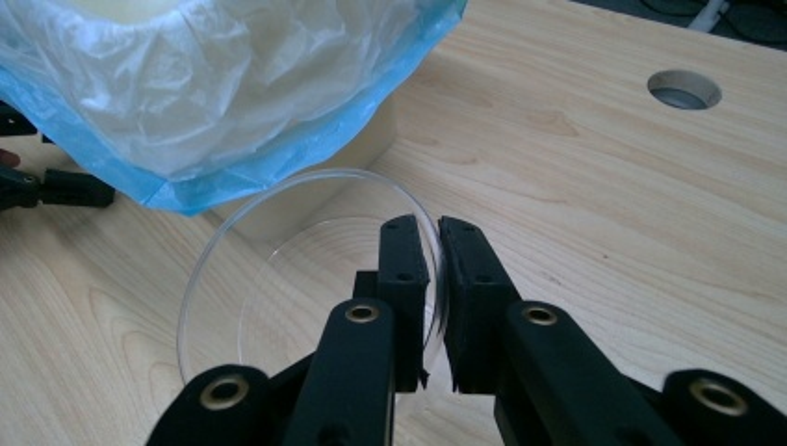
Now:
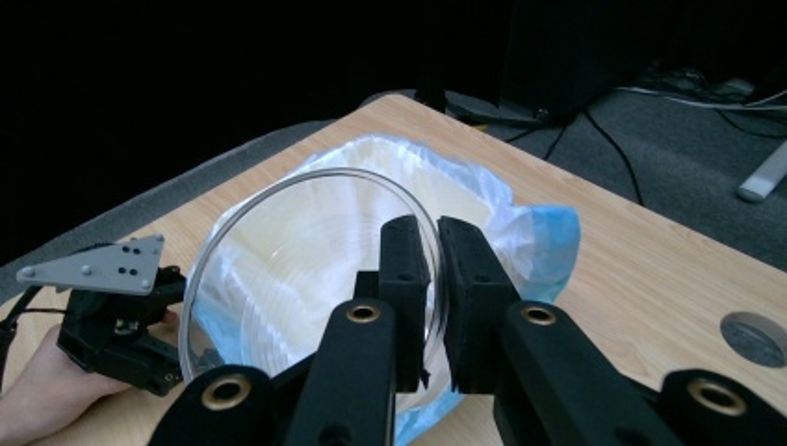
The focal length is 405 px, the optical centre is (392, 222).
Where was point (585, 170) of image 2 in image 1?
hidden
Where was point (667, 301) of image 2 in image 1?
[593, 73]
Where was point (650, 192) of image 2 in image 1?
hidden
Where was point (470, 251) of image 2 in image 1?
on the gripper
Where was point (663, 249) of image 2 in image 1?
[587, 31]
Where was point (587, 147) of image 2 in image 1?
hidden
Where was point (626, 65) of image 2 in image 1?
out of view
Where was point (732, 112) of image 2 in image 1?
out of view
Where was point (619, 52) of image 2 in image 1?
out of view
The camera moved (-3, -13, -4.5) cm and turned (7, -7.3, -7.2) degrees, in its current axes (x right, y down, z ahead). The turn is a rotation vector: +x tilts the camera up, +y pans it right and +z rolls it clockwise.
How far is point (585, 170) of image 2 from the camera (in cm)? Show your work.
In image 1: hidden, so can't triangulate
Depth ≈ 145.3 cm
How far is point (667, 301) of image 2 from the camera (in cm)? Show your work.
In image 1: (593, 73)
Lens distortion: small
With the camera's turn undone = (593, 73) rotated by (-7, 7.3, 7.2) degrees = (669, 148)
Shift in y = 148 - 301 = -153 px
Pixels from centre = 148 - 222 = -74 px
Depth = (focal length · move down - pixels from centre · move ahead) / shift = (405 · (-13) - (-74) · (-4.5)) / (-153) = (-5265 - 333) / (-153) = -5598 / (-153) = 36.6 cm
